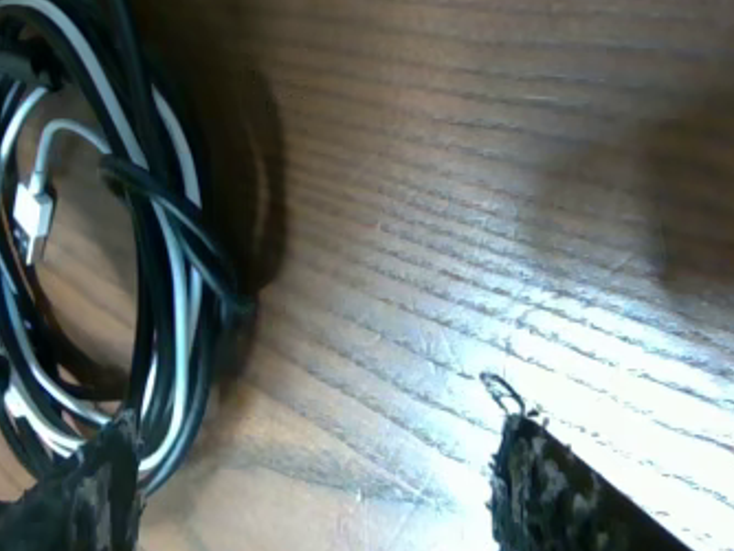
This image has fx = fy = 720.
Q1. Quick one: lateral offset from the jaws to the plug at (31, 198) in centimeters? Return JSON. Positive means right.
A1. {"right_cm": -8.6}

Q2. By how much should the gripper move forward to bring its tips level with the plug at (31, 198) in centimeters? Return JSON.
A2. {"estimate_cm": 13.7}

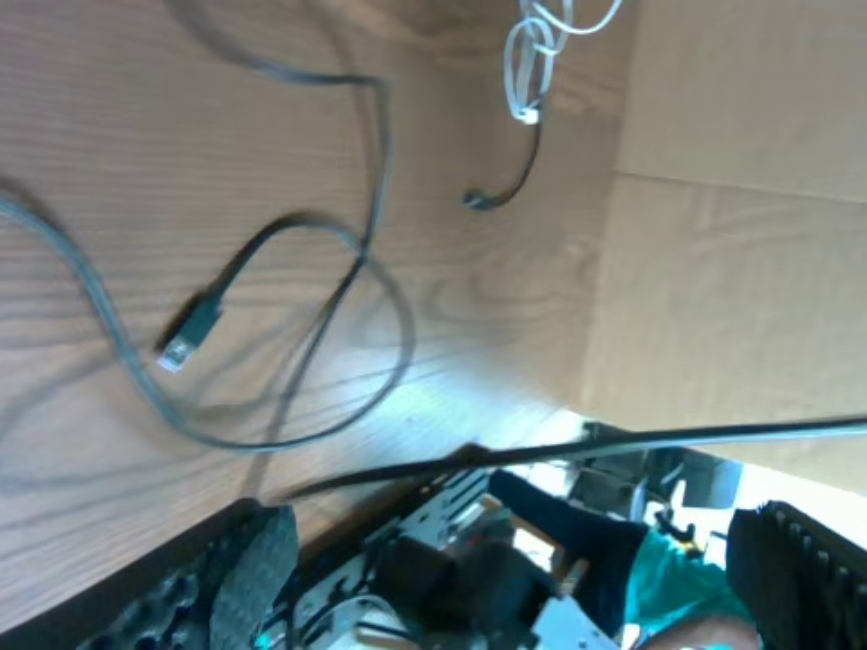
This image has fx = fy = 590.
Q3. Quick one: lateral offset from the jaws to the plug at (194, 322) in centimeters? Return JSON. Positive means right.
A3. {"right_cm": -17.3}

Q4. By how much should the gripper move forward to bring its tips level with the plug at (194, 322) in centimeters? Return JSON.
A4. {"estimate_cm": 21.5}

